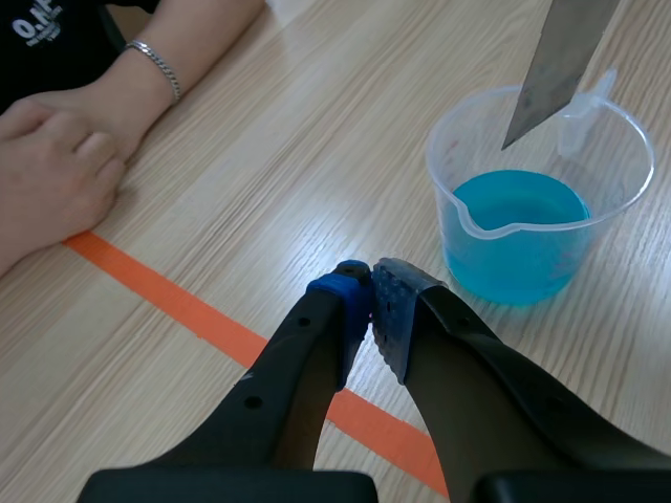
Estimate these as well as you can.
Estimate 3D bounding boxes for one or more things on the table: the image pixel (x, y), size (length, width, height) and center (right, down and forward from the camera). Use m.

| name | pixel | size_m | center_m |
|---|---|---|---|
| clear plastic measuring cup | [518, 222] | [0.205, 0.090, 0.086] | [0.139, -0.055, 0.230] |

